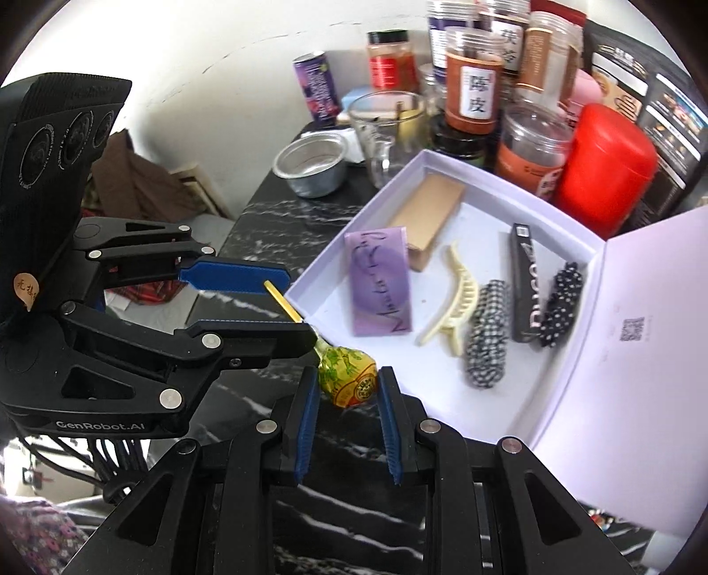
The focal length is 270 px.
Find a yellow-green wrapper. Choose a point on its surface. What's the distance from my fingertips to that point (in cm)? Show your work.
Where the fingertips would meet: pixel (351, 376), depth ≈ 12.9 cm
Yellow-green wrapper: pixel (348, 376), depth ≈ 10.9 cm
Forward = object depth − fingertip depth = 10.9 − 12.9 = -2.0 cm
Right of the fingertips ≈ -0.1 cm
Down from the fingertips ≈ -0.6 cm
Distance = √(forward² + right² + down²) = √((-2.0)² + (-0.1)² + (-0.6)²) = 2.1 cm
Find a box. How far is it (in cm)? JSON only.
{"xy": [571, 367], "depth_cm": 14.5}
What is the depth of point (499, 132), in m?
0.23
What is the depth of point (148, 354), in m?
0.07
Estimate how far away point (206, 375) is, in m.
0.08
